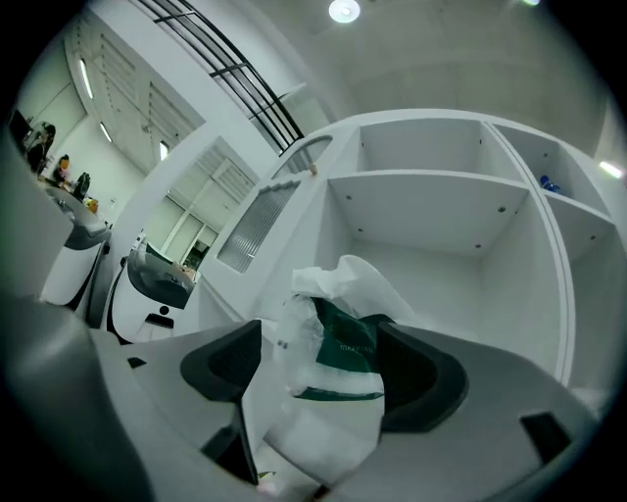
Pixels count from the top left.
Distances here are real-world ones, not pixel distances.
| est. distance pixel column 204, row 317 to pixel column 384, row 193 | 57.9 cm |
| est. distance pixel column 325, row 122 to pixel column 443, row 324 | 394.7 cm |
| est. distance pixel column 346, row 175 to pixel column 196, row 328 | 57.9 cm |
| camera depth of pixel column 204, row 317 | 36.4 cm |
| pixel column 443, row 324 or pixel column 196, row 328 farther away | pixel column 196, row 328 |
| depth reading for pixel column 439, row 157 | 36.0 cm |
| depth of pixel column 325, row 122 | 273.7 cm |
